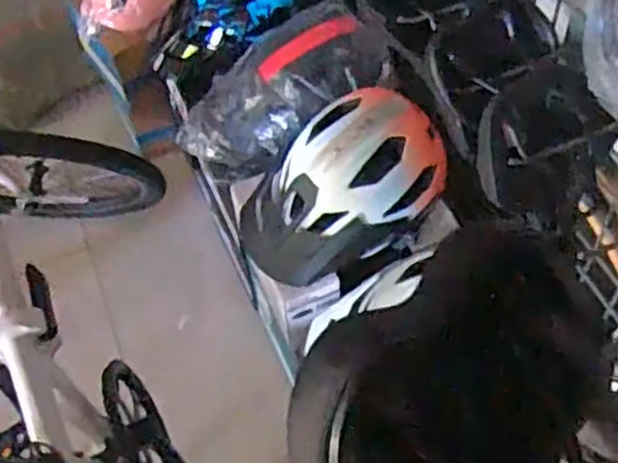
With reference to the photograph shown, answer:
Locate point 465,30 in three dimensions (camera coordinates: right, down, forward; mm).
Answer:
(159, -206, 764)

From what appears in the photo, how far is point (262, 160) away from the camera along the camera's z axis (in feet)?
4.04

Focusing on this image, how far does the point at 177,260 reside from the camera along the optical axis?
1700 millimetres

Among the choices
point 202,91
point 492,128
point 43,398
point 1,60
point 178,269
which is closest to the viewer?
point 492,128

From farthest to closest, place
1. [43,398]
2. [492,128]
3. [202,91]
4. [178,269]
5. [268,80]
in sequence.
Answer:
1. [178,269]
2. [202,91]
3. [268,80]
4. [43,398]
5. [492,128]

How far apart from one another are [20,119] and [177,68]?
0.51m

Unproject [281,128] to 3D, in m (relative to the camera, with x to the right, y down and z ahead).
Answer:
(-0.042, -0.163, 1.190)

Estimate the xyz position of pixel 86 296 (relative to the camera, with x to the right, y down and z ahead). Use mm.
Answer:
(-451, 127, 1596)

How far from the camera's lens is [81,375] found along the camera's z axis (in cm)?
160.3

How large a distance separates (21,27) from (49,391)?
0.85 metres

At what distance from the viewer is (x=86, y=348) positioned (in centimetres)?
161.8

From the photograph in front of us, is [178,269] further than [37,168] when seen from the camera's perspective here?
Yes

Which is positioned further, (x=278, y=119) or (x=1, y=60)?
(x=1, y=60)

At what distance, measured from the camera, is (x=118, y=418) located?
1.08m

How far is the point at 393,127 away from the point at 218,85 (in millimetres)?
404

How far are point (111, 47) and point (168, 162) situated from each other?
0.31 metres

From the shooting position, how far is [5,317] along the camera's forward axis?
38.57 inches

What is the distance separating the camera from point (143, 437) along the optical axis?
1144mm

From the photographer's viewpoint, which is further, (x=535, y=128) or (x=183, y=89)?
(x=183, y=89)

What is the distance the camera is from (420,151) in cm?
103.8

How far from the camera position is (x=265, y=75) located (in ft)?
3.87

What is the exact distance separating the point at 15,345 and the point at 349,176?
0.47 m

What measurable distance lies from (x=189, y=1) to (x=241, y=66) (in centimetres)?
15.2
